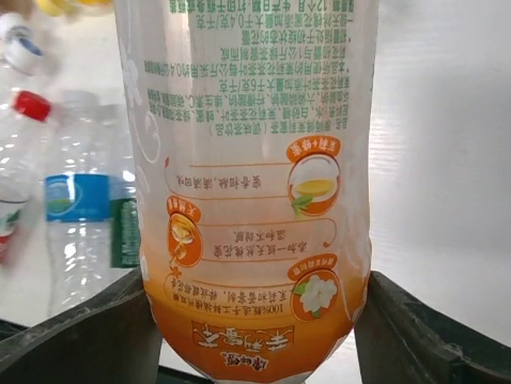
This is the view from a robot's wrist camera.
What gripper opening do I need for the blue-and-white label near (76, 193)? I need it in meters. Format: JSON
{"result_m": 0.054}

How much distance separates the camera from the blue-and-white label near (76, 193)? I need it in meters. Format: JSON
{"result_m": 0.391}

